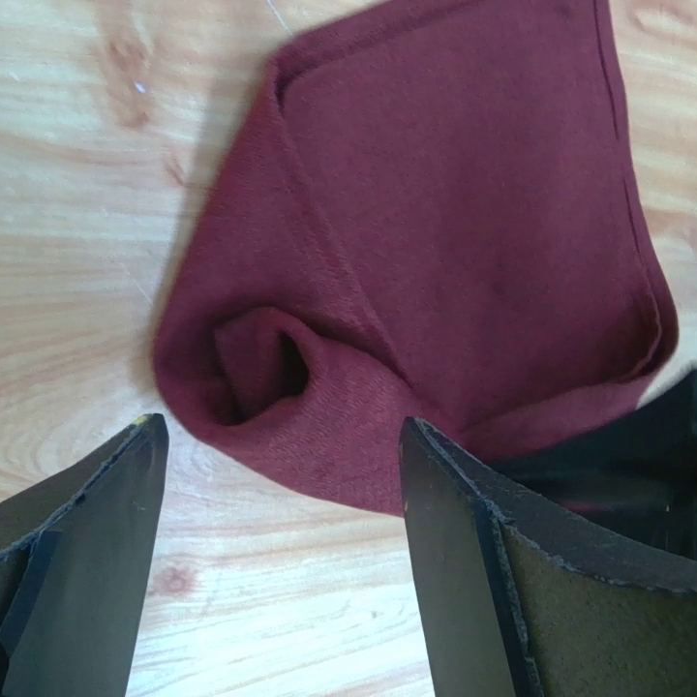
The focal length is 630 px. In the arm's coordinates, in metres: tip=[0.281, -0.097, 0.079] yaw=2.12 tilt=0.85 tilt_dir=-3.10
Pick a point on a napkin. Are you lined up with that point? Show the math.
Napkin: at (443, 232)
Spot straight below the gripper: (184, 382)
Gap right in the picture ≈ 0.111 m
Gap up in the picture ≈ 0.052 m
Picture right, in the arm's axes = (cos(yaw), sin(yaw)) = (cos(2.12), sin(2.12)) = (-0.522, 0.853)
Picture up, in the arm's axes = (-sin(yaw), cos(yaw)) = (-0.853, -0.522)
Move = gap right · picture right + gap up · picture up = 0.111 · (-0.522, 0.853) + 0.052 · (-0.853, -0.522) = (-0.102, 0.068) m
New position = tip + move = (0.281, -0.097) + (-0.102, 0.068) = (0.179, -0.029) m
Length of the move = √((-0.102)² + 0.068²) = 0.123 m
Lined up (within 0.02 m)? 0.123 ≥ 0.02, so no
